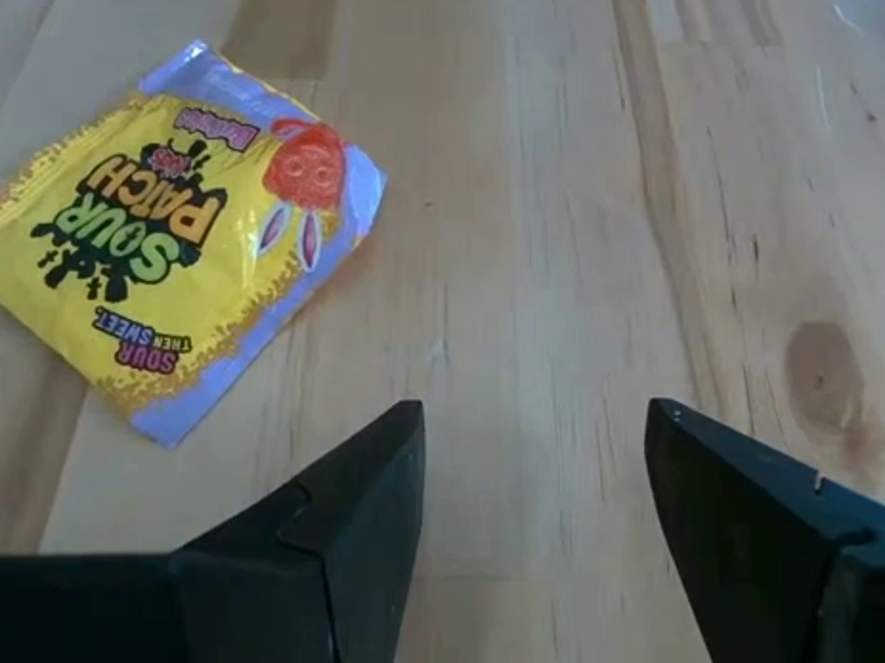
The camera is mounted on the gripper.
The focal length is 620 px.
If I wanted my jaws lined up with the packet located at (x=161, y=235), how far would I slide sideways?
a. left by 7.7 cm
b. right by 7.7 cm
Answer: a
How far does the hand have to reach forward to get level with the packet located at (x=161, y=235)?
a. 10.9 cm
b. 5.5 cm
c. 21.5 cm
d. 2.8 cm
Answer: d
